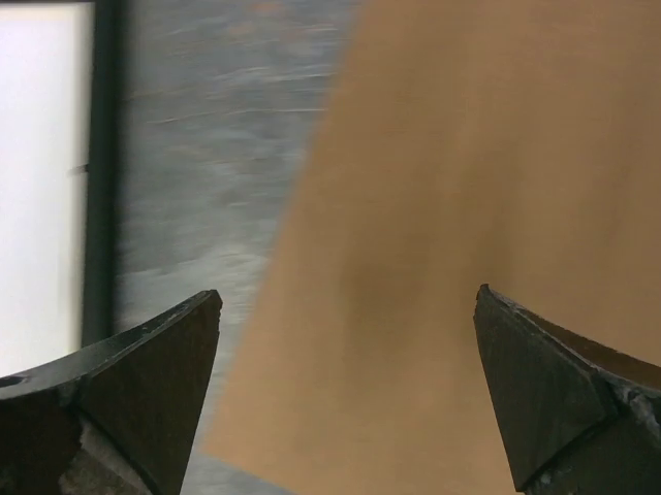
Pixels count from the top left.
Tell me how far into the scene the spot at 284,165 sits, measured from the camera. about 236 mm
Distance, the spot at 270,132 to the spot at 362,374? about 136 mm
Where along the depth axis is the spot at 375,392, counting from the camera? about 229 mm
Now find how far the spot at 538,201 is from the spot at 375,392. about 127 mm
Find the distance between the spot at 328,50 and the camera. about 232 mm
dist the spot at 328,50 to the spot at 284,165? about 64 mm
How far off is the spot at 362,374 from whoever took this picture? about 230 mm
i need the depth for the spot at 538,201 about 215 mm
